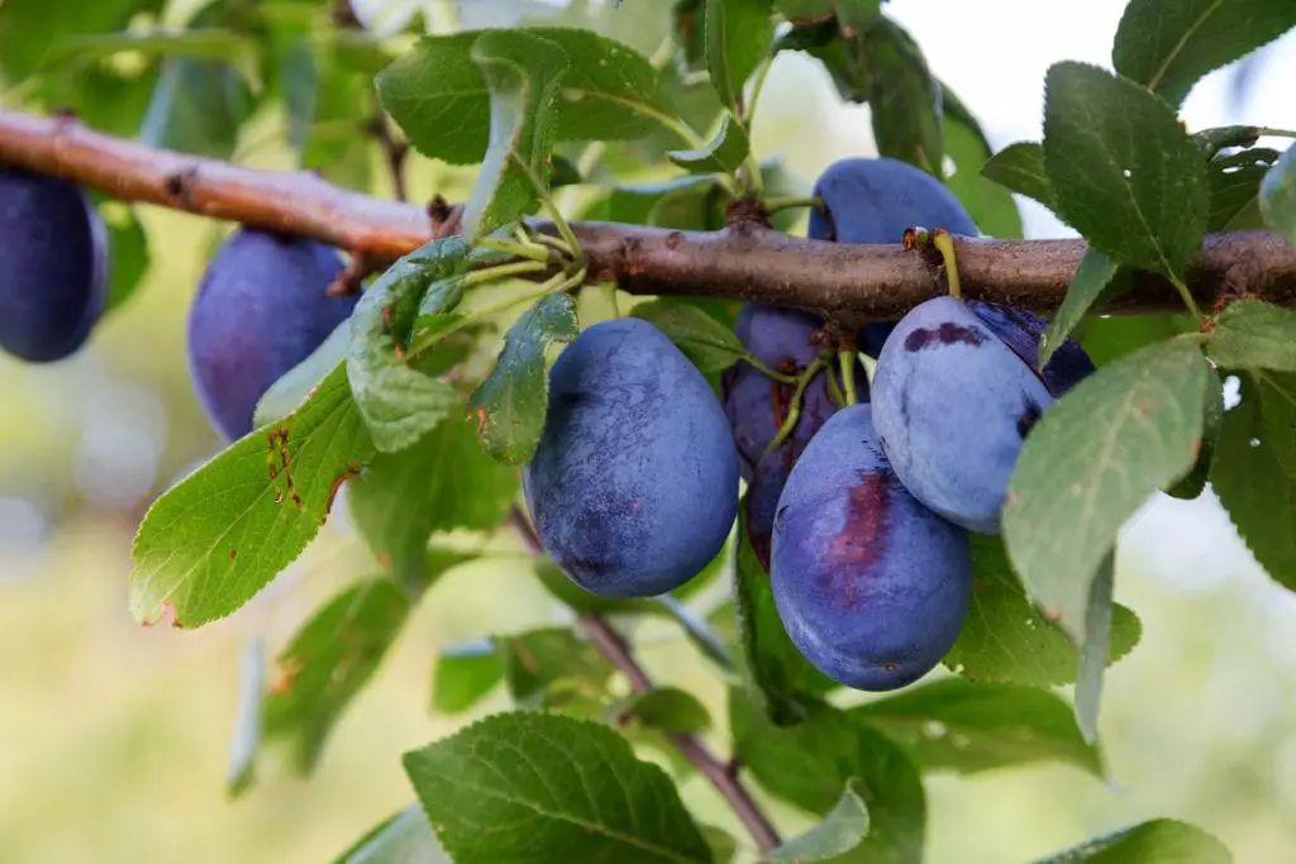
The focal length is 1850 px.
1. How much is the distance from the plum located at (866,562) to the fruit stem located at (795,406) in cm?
5.6 cm.
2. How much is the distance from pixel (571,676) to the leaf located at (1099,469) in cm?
26.5 cm.
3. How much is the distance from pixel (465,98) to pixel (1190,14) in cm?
13.1 cm.
